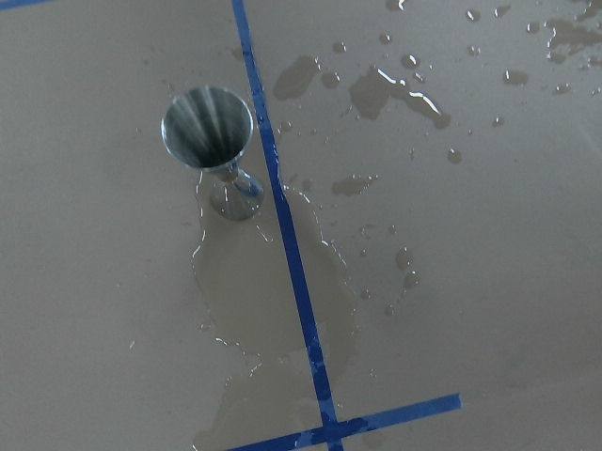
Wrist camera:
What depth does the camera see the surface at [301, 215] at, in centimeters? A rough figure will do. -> 34
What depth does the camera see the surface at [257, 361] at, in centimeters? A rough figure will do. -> 31
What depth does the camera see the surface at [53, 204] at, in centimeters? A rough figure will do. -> 34
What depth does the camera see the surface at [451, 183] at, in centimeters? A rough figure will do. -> 34
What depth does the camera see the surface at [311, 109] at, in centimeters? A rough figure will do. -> 36
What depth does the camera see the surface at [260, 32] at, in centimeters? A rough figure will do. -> 38
